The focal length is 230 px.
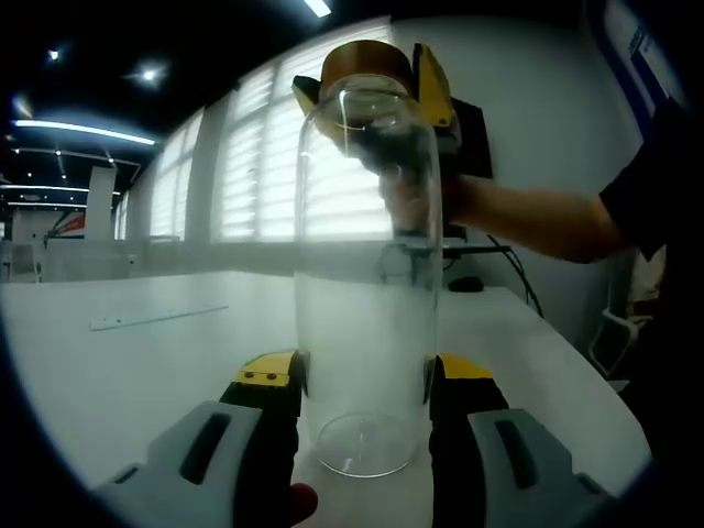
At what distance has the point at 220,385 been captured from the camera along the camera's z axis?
0.495ft

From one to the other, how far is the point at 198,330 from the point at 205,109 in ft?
10.965

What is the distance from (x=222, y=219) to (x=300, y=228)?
6.659 ft

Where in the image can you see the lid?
(369, 55)

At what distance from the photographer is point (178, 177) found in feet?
7.223

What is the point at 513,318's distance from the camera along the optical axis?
1.052 feet

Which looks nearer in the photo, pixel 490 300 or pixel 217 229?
pixel 490 300

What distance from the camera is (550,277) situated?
82.6 cm

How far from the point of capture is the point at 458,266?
1.019m

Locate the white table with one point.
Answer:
[132, 374]

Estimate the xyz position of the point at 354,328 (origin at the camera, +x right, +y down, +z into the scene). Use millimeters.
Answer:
(-2, 25, 81)

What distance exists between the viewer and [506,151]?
90.3cm

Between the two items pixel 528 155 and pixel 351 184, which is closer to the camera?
pixel 351 184

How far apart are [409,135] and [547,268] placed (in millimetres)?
1160

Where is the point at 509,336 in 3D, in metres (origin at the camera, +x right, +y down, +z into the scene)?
(0.200, 0.102, 0.249)

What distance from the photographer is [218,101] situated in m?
1.974

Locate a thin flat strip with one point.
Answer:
(160, 317)

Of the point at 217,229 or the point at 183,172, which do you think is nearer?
the point at 217,229

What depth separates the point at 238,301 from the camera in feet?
1.464
